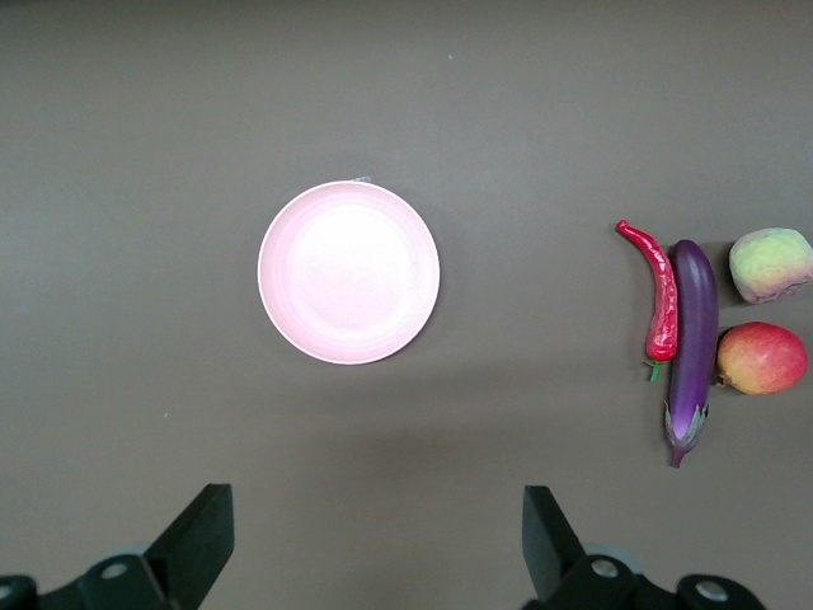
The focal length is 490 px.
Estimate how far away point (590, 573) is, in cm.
10.2
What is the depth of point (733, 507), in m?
0.559
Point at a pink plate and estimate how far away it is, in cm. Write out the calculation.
Location: (348, 267)
Endpoints: (348, 181), (348, 364)
Span in the image = 364 - 181 = 183 px
True span: about 19.7 cm
Depth = focal length * true span / span in the image = 490 * 19.7 / 183 = 52.7 cm
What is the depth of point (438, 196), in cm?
54.5
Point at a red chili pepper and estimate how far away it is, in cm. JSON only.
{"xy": [662, 342], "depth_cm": 52.3}
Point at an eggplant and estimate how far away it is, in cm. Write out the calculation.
Location: (699, 305)
Endpoints: (689, 452), (695, 243)
Span in the image = sqrt((695 - 689)^2 + (452 - 243)^2) = 209 px
True span: about 22.5 cm
Depth = focal length * true span / span in the image = 490 * 22.5 / 209 = 52.8 cm
